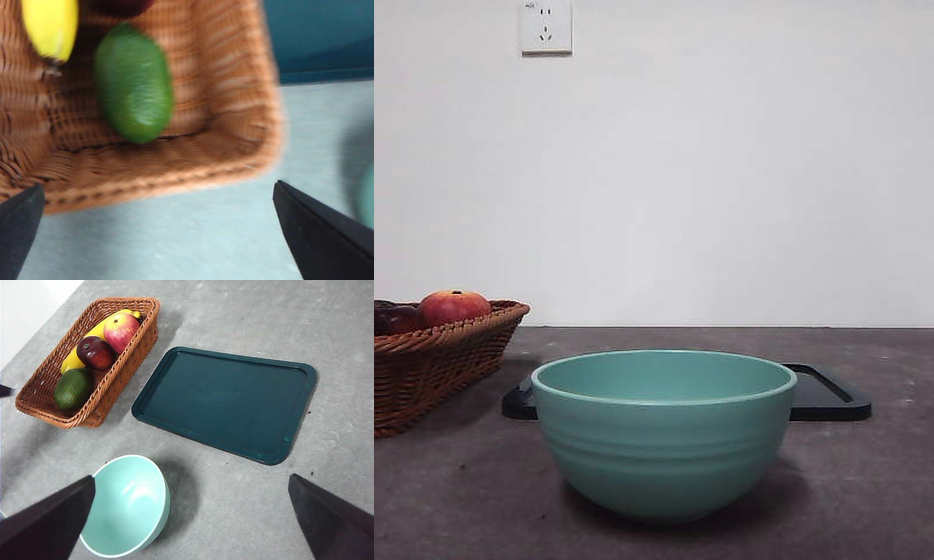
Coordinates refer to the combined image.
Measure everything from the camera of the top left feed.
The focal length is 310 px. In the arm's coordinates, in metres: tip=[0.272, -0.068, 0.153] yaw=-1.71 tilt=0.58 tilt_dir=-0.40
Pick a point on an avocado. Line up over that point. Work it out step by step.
Avocado: pixel (134, 84)
Spot straight below the gripper: (143, 187)
Offset right in the image ≈ -0.006 m
Offset up in the image ≈ 0.066 m
Image right, in the arm's axes = (cos(yaw), sin(yaw)) = (cos(-1.71), sin(-1.71)) = (-0.139, -0.990)
Image up, in the arm's axes = (-sin(yaw), cos(yaw)) = (0.990, -0.139)
Move = offset right × image right + offset up × image up = -0.006 × (-0.139, -0.990) + 0.066 × (0.990, -0.139) = (0.066, -0.003) m
Goal = tip + move = (0.272, -0.068) + (0.066, -0.003) = (0.338, -0.071) m
Length of the move = √(0.066² + (-0.003)²) = 0.066 m
Lined up before moving (within 0.02 m)? 0.066 ≥ 0.02, so no
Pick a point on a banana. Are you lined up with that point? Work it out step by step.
Banana: pixel (48, 2)
Spot straight below the gripper: (143, 187)
Offset right in the image ≈ -0.065 m
Offset up in the image ≈ 0.122 m
Image right, in the arm's axes = (cos(yaw), sin(yaw)) = (cos(-1.71), sin(-1.71)) = (-0.139, -0.990)
Image up, in the arm's axes = (-sin(yaw), cos(yaw)) = (0.990, -0.139)
Move = offset right × image right + offset up × image up = -0.065 × (-0.139, -0.990) + 0.122 × (0.990, -0.139) = (0.130, 0.047) m
Goal = tip + move = (0.272, -0.068) + (0.130, 0.047) = (0.402, -0.021) m
Length of the move = √(0.130² + 0.047²) = 0.138 m
Lined up (within 0.02 m)? 0.138 ≥ 0.02, so no
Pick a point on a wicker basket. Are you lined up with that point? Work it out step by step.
Wicker basket: pixel (229, 144)
Spot straight below the gripper: (143, 187)
Offset right in the image ≈ 0.067 m
Offset up in the image ≈ 0.030 m
Image right, in the arm's axes = (cos(yaw), sin(yaw)) = (cos(-1.71), sin(-1.71)) = (-0.139, -0.990)
Image up, in the arm's axes = (-sin(yaw), cos(yaw)) = (0.990, -0.139)
Move = offset right × image right + offset up × image up = 0.067 × (-0.139, -0.990) + 0.030 × (0.990, -0.139) = (0.020, -0.071) m
Goal = tip + move = (0.272, -0.068) + (0.020, -0.071) = (0.292, -0.139) m
Length of the move = √(0.020² + (-0.071)²) = 0.074 m
Lined up (within 0.02 m)? 0.074 ≥ 0.02, so no
